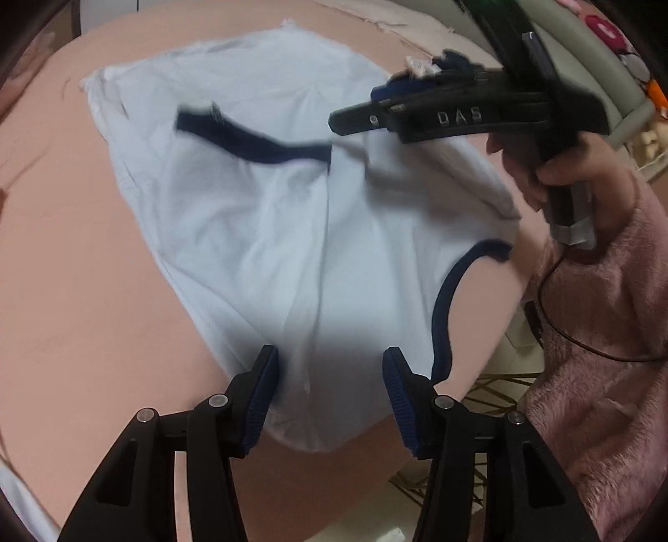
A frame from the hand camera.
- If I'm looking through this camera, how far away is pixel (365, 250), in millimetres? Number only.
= 159
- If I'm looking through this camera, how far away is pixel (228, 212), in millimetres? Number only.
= 143
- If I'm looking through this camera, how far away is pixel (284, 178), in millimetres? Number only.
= 159
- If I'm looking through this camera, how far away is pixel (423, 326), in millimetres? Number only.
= 154
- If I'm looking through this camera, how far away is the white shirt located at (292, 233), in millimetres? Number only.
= 151
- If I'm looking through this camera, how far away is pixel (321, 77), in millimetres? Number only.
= 218
